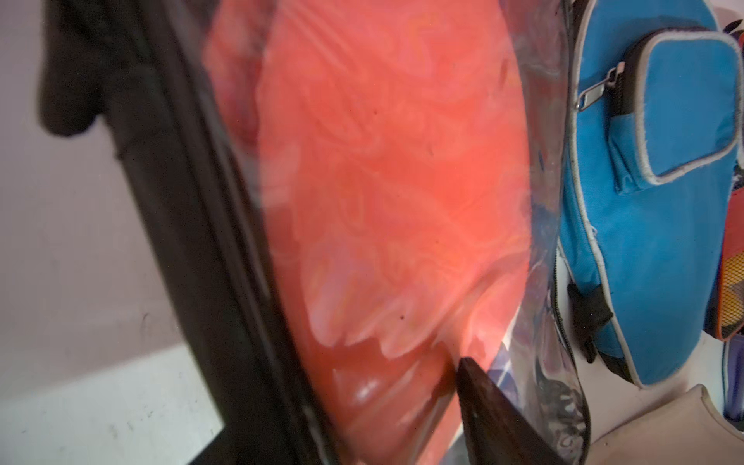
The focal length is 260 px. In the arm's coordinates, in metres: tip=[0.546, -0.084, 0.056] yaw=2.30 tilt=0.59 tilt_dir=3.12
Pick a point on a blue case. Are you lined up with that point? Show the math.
Blue case: at (655, 118)
Spot straight below the gripper: (343, 335)
Gap right in the picture ≈ 0.191 m
Gap up in the picture ≈ 0.110 m
Picture right, in the arm's axes = (cos(yaw), sin(yaw)) = (cos(2.30), sin(2.30)) = (-0.666, 0.746)
Picture up, in the arm's axes = (-sin(yaw), cos(yaw)) = (-0.746, -0.666)
Move = gap right * picture right + gap up * picture up = 0.191 * (-0.666, 0.746) + 0.110 * (-0.746, -0.666) = (-0.209, 0.069) m
New position = tip + move = (0.546, -0.084) + (-0.209, 0.069) = (0.337, -0.015) m
Length of the move = sqrt((-0.209)^2 + 0.069^2) = 0.220 m
Lined up (within 0.02 m)? 0.220 >= 0.02, so no
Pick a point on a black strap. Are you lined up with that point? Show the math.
Black strap: at (593, 314)
Spot straight below the gripper: (343, 335)
Gap right in the picture ≈ 0.194 m
Gap up in the picture ≈ -0.016 m, after correcting for the viewing angle (in raw pixels, the point is above the landing spot)
Picture right, in the arm's axes = (cos(yaw), sin(yaw)) = (cos(2.30), sin(2.30)) = (-0.666, 0.746)
Picture up, in the arm's axes = (-sin(yaw), cos(yaw)) = (-0.746, -0.666)
Move = gap right * picture right + gap up * picture up = 0.194 * (-0.666, 0.746) + (-0.016) * (-0.746, -0.666) = (-0.117, 0.155) m
New position = tip + move = (0.546, -0.084) + (-0.117, 0.155) = (0.429, 0.071) m
Length of the move = sqrt((-0.117)^2 + 0.155^2) = 0.194 m
Lined up (within 0.02 m)? 0.194 >= 0.02, so no
